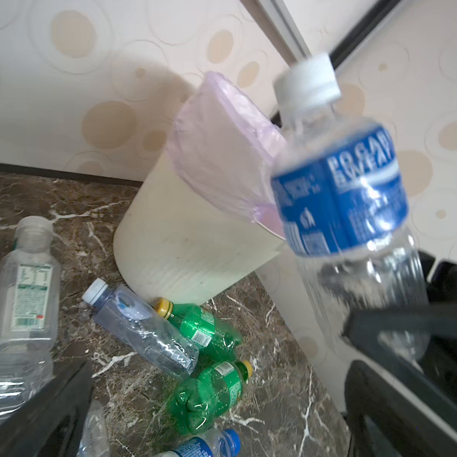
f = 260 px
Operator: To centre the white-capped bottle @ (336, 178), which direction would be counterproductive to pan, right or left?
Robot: left
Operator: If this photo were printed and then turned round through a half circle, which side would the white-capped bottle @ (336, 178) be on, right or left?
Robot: left
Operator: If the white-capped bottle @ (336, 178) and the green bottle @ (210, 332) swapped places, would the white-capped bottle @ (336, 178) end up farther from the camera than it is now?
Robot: yes
